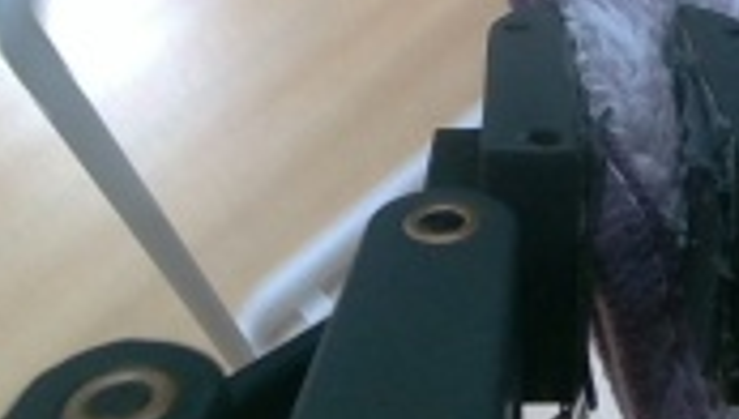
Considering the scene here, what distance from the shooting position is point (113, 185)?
1.157 feet

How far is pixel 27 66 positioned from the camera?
39.9cm

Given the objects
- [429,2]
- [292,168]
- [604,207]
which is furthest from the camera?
[429,2]

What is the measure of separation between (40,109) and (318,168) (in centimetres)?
11.5

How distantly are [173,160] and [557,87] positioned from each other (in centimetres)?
29.2

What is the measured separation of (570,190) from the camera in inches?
3.02

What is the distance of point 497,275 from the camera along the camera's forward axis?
0.07 m

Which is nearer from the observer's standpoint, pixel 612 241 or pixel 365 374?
pixel 365 374

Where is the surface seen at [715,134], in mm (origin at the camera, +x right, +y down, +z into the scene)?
(31, -7, 80)

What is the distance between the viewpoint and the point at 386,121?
0.35 m

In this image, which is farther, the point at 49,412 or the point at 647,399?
the point at 647,399

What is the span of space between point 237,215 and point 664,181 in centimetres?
26.3

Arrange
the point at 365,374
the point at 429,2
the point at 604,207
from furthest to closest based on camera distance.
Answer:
the point at 429,2 > the point at 604,207 > the point at 365,374

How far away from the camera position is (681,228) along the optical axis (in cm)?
9.0

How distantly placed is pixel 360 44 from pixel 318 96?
0.097 feet

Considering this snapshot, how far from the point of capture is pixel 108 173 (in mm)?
355

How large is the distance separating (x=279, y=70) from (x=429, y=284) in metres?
0.32

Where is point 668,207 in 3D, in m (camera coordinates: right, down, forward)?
(0.030, 0.000, 0.090)

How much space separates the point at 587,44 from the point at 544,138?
0.76 inches

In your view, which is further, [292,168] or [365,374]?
[292,168]

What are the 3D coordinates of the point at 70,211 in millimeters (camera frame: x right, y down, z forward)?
(-103, -1, 358)

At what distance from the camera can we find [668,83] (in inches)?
3.70

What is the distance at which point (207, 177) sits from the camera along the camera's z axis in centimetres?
35.5
